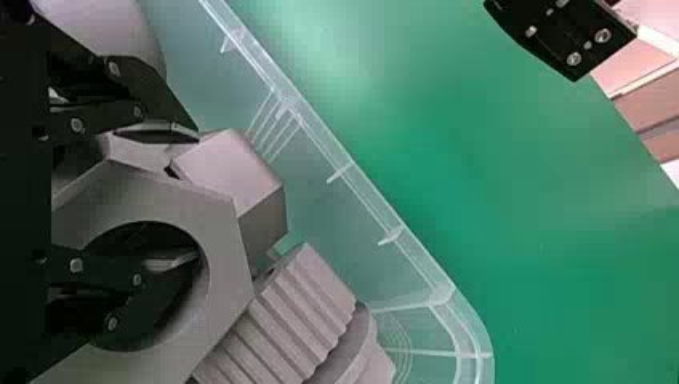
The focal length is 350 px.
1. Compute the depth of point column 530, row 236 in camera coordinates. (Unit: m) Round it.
0.49 m
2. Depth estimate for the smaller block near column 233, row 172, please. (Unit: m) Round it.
0.21 m
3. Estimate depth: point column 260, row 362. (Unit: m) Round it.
0.16 m
